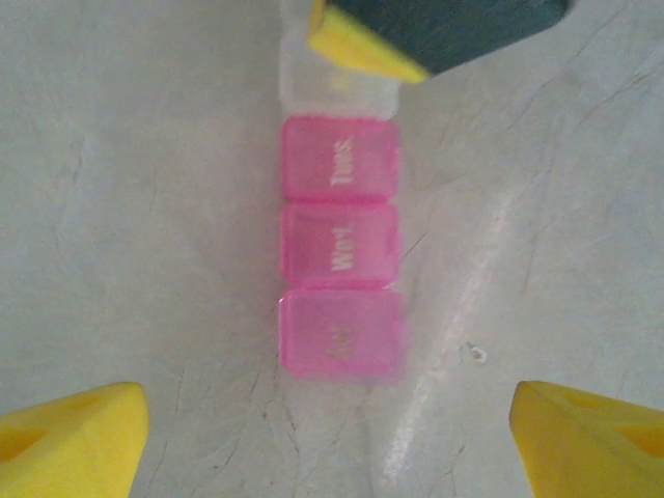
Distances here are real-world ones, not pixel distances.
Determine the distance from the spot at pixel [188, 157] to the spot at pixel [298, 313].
0.071 m
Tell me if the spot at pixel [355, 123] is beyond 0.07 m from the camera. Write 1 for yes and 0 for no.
1
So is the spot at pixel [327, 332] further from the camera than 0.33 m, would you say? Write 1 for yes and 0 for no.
0
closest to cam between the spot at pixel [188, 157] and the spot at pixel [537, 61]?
The spot at pixel [188, 157]
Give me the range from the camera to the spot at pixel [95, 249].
0.142 m
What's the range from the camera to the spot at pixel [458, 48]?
0.102 m
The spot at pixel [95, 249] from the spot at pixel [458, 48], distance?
0.131 m
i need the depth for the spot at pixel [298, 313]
0.132 m
